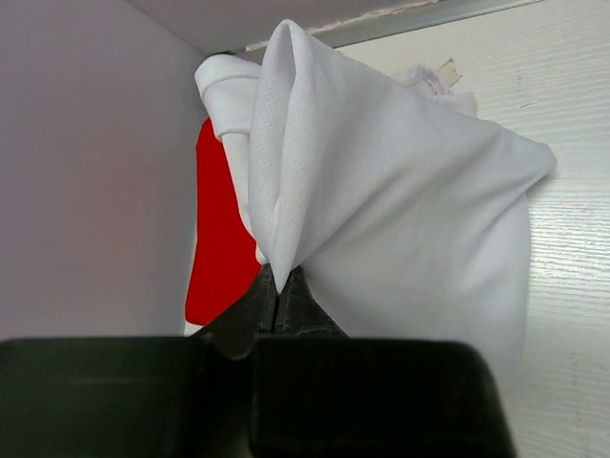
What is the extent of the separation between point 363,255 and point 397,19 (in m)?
0.279

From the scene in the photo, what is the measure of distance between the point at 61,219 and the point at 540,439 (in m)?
0.428

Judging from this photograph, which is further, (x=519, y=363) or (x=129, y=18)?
(x=129, y=18)

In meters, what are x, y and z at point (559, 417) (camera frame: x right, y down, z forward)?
(0.170, 0.120, 0.241)

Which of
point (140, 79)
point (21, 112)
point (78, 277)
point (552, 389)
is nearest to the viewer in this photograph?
point (552, 389)

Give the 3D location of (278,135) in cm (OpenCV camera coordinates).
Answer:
(-0.7, -3.4, 13.3)

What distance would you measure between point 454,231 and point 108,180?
13.47 inches

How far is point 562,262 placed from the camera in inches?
9.86

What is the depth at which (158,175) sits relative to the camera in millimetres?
443

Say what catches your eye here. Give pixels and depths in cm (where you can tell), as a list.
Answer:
- red t-shirt (224,258): 38.5 cm
- white t-shirt (381,181)

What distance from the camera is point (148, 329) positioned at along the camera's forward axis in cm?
44.3

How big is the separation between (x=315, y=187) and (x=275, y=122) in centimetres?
2.7

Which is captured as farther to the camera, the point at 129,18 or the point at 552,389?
the point at 129,18

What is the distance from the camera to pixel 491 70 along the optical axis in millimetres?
290

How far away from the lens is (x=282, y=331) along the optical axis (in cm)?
8.3

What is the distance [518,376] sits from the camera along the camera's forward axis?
0.837ft

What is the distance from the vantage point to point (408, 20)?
1.092 feet

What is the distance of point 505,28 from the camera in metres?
0.288
